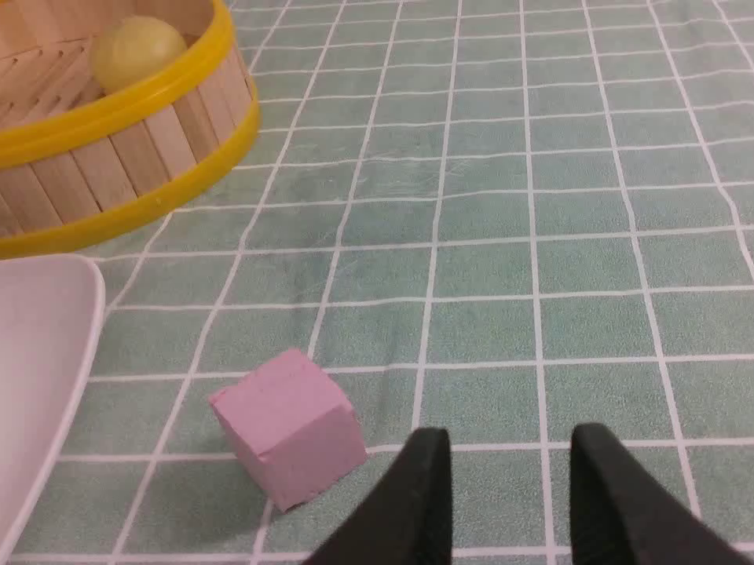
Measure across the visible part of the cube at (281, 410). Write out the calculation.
Actual size ≈ 4.8 cm
Endpoints: (255, 369), (329, 486)
Size in the image = √((329 − 255)² + (486 − 369)²) = 138 px
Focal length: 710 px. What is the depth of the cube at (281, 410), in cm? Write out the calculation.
Depth = focal length × actual size ÷ size in the image = 710 × 4.8 ÷ 138 = 24.7 cm
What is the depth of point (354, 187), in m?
0.39
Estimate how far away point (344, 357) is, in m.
0.30
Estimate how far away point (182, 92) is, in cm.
37.1
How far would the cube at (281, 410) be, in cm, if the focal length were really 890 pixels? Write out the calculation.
Depth = focal length × actual size ÷ size in the image = 890 × 4.8 ÷ 138 = 31.0 cm
